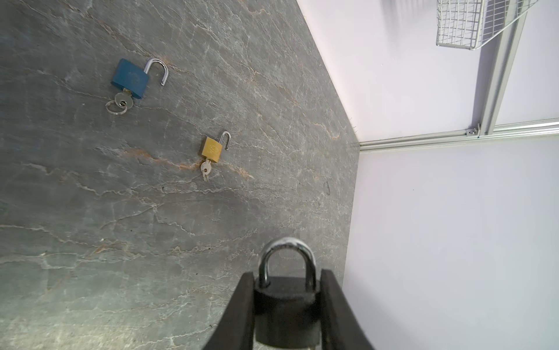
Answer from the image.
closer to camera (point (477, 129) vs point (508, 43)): point (508, 43)
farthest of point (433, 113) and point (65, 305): point (433, 113)
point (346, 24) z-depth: 503 mm
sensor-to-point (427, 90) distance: 599 mm
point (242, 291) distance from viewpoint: 78 mm
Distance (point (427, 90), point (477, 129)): 225 mm
